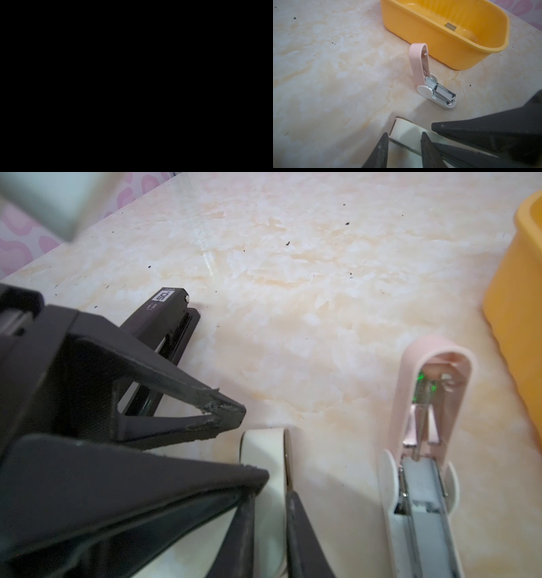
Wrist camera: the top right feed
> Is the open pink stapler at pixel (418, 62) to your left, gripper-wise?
no
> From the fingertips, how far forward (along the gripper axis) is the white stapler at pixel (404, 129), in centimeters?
around 0.9 centimeters
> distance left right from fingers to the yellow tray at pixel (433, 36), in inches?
2.0 inches right
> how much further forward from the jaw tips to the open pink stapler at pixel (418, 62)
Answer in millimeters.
around 46 millimeters
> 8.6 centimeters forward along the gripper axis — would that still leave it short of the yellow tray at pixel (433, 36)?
yes
